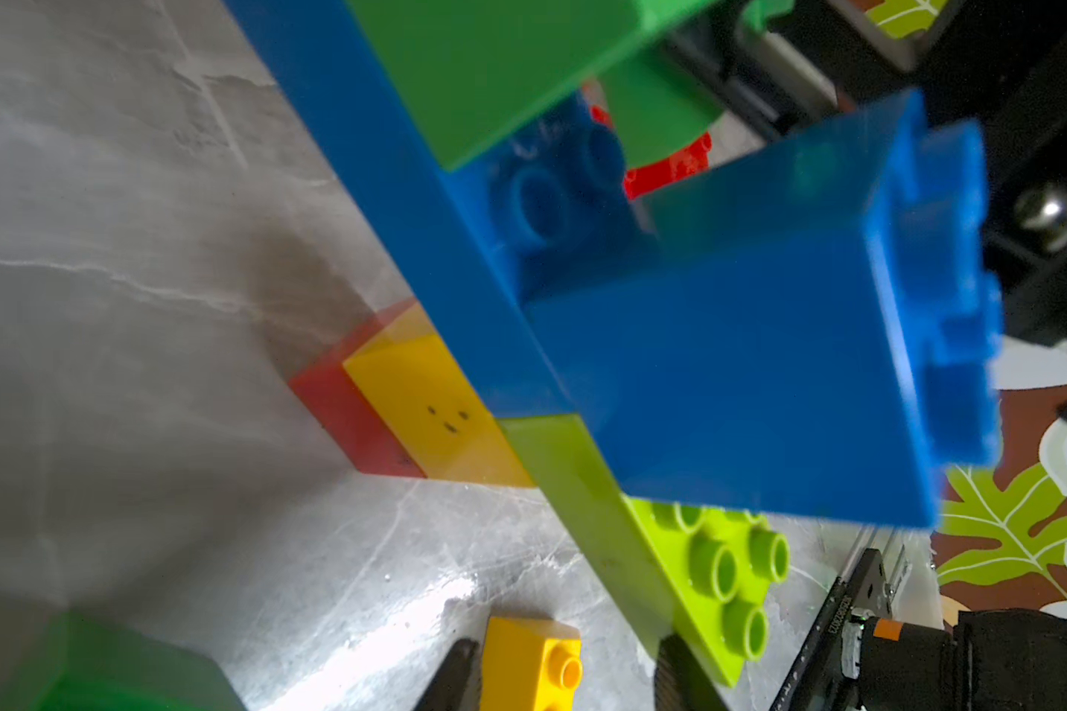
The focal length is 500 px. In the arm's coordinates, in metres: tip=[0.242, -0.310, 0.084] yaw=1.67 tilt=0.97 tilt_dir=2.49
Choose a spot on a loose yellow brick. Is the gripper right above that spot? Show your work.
Loose yellow brick: pixel (533, 687)
Going straight down, the gripper lands at: (392, 604)
Gap right in the picture ≈ 0.033 m
Gap up in the picture ≈ -0.022 m
Picture right, in the arm's axes = (cos(yaw), sin(yaw)) = (cos(1.67), sin(1.67)) = (-0.099, 0.995)
Picture up, in the arm's axes = (-sin(yaw), cos(yaw)) = (-0.995, -0.099)
Move = gap right × picture right + gap up × picture up = 0.033 × (-0.099, 0.995) + (-0.022) × (-0.995, -0.099) = (0.019, 0.035) m
New position = tip + move = (0.242, -0.310) + (0.019, 0.035) = (0.261, -0.275) m
Length of the move = √(0.019² + 0.035²) = 0.040 m
Lined up (within 0.02 m)? 0.040 ≥ 0.02, so no
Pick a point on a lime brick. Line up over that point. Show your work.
Lime brick: pixel (715, 569)
Going straight down, the gripper lands at: (392, 604)
Gap right in the picture ≈ 0.009 m
Gap up in the picture ≈ 0.019 m
Picture right, in the arm's axes = (cos(yaw), sin(yaw)) = (cos(1.67), sin(1.67)) = (-0.099, 0.995)
Picture up, in the arm's axes = (-sin(yaw), cos(yaw)) = (-0.995, -0.099)
Move = gap right × picture right + gap up × picture up = 0.009 × (-0.099, 0.995) + 0.019 × (-0.995, -0.099) = (-0.020, 0.007) m
New position = tip + move = (0.242, -0.310) + (-0.020, 0.007) = (0.222, -0.303) m
Length of the move = √((-0.020)² + 0.007²) = 0.021 m
Lined up to begin with (within 0.02 m)? 0.021 ≥ 0.02, so no
